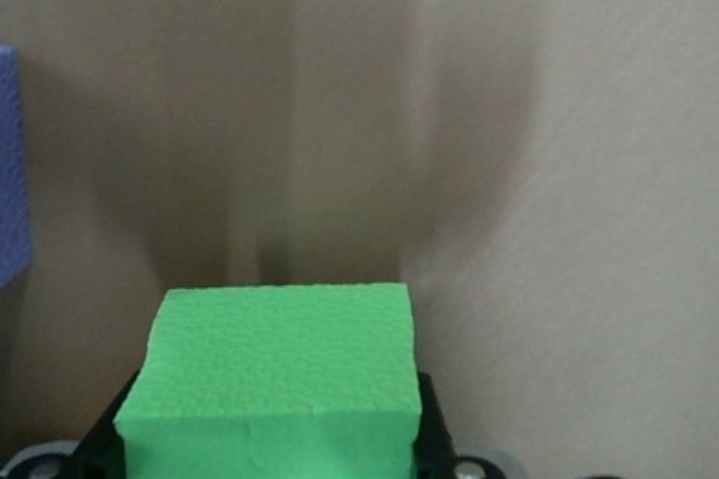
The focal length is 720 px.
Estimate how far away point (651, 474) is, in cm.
19.7
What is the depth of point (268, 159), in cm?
18.5
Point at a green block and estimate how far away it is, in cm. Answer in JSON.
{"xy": [271, 413], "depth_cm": 12.5}
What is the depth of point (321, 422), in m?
0.125
